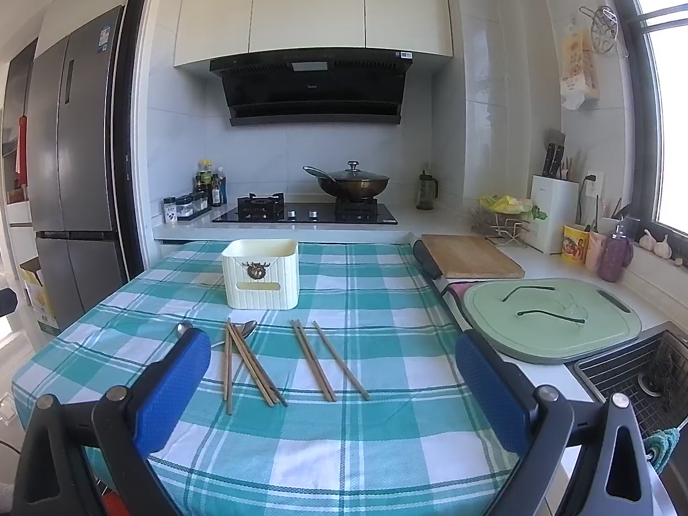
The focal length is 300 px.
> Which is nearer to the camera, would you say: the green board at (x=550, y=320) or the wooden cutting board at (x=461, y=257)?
The green board
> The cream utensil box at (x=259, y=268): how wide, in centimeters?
16.5 cm
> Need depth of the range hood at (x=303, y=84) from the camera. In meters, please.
1.282 m
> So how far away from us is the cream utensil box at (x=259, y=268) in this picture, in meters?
0.609 m
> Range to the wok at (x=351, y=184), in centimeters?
119.9 cm
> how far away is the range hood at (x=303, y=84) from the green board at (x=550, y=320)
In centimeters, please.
135.5 cm
